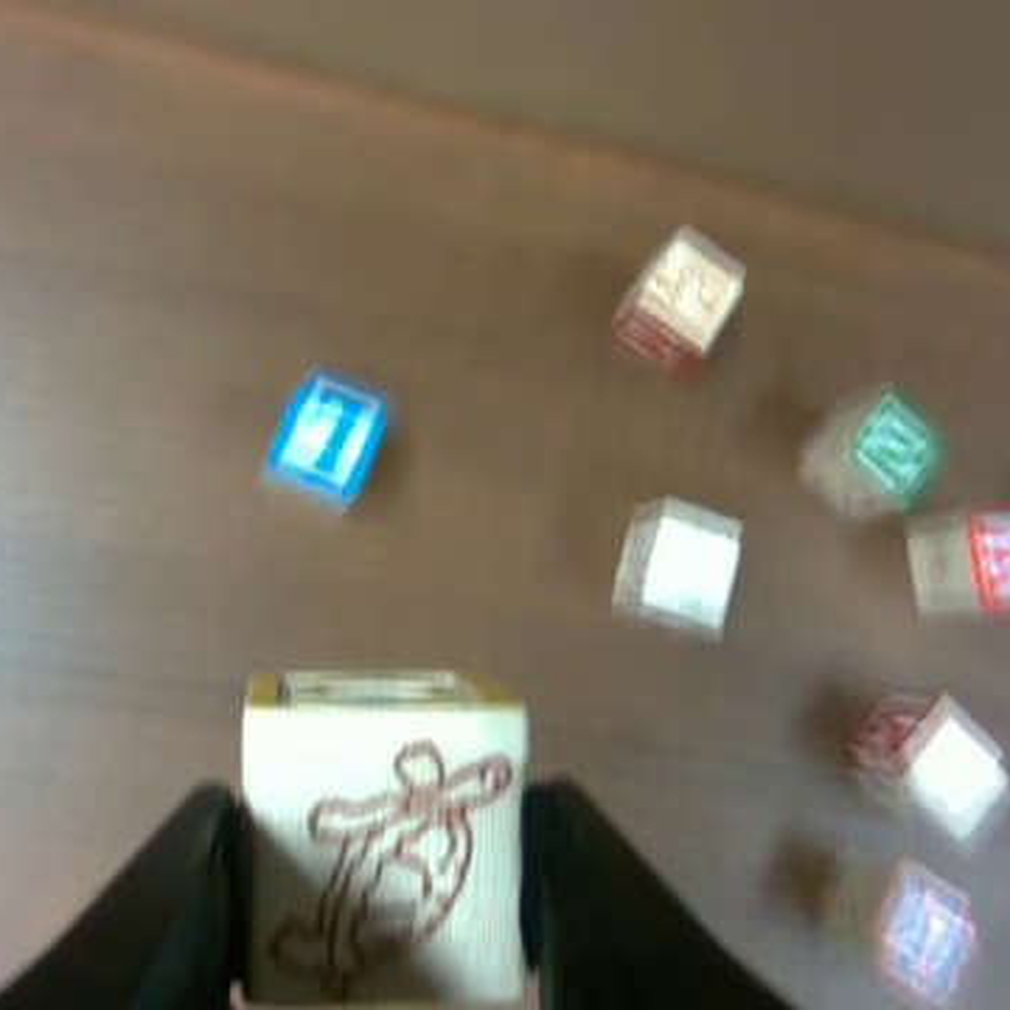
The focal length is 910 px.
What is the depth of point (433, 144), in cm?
33.9
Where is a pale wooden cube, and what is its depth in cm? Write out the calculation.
Location: (977, 548)
Edge pixels: (976, 510), (981, 611)
Size in pixels = sqrt((981 - 976)**2 + (611 - 510)**2) = 101 px
Physical size ~ 3.5 cm
Distance from the camera = focal length * physical size / size in pixels = 910 * 3.5 / 101 = 31.5 cm
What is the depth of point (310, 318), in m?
0.32
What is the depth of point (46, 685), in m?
0.30
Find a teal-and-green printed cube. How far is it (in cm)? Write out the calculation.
Location: (871, 461)
Edge pixels: (828, 502), (920, 411)
Size in pixels = sqrt((920 - 828)**2 + (502 - 411)**2) = 129 px
Physical size ~ 4.3 cm
Distance from the camera = focal length * physical size / size in pixels = 910 * 4.3 / 129 = 30.3 cm
